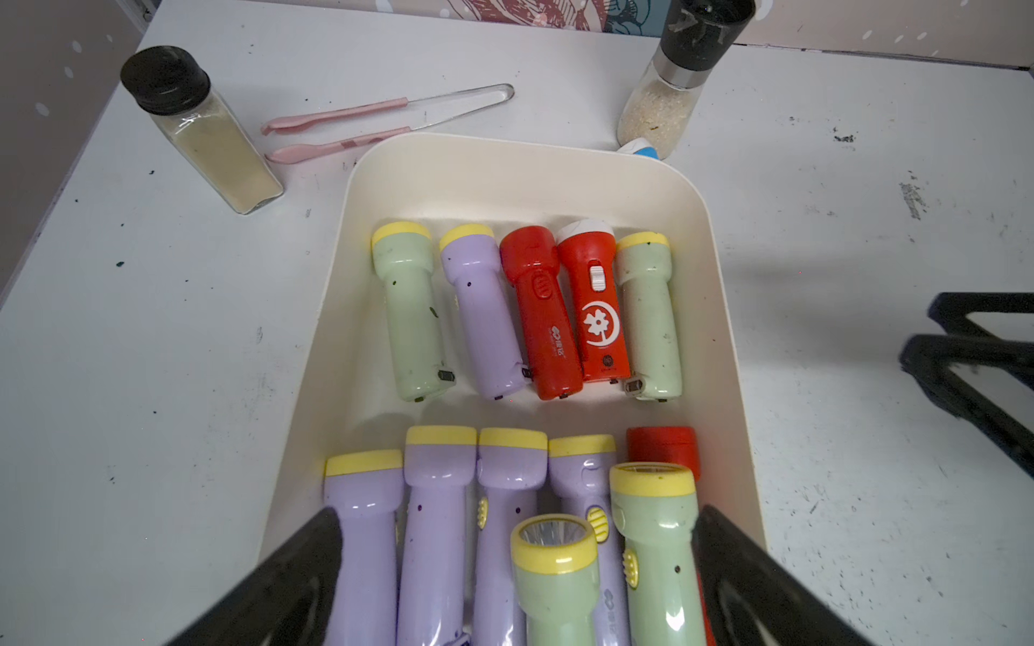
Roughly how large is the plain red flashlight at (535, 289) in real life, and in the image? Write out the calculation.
Physical size ≈ 12.0 cm
Opposite edges: (523, 227), (557, 397)
Size in pixels = √((557 - 523)² + (397 - 227)²) = 173 px
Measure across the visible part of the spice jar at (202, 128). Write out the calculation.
Physical size ≈ 4.2 cm
Opposite edges: (178, 149), (228, 107)
Size in pixels = √((228 - 178)² + (149 - 107)²) = 65 px
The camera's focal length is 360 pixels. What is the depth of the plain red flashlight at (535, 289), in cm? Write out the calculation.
Distance from the camera = focal length · physical size / size in pixels = 360 · 12.0 / 173 = 25.0 cm
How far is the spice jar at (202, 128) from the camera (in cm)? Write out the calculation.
Distance from the camera = focal length · physical size / size in pixels = 360 · 4.2 / 65 = 23.3 cm
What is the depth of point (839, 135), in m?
0.421
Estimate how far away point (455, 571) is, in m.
0.202
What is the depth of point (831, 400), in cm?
30.1
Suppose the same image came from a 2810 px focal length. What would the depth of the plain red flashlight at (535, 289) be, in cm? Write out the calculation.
Distance from the camera = focal length · physical size / size in pixels = 2810 · 12.0 / 173 = 194.9 cm
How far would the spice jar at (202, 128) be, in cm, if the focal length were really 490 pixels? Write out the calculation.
Distance from the camera = focal length · physical size / size in pixels = 490 · 4.2 / 65 = 31.7 cm
